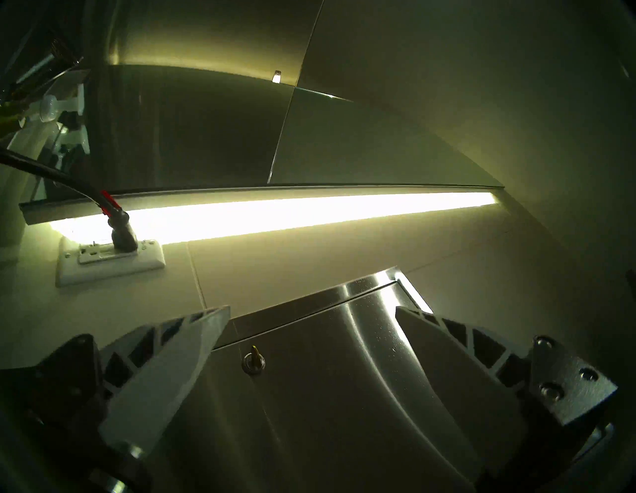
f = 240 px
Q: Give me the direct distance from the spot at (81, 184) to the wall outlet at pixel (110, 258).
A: 9.6 centimeters
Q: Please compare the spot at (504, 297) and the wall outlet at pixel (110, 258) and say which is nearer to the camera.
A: the wall outlet at pixel (110, 258)
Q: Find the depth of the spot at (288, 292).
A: 30.3 centimeters
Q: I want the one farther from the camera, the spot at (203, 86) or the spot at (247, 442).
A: the spot at (203, 86)
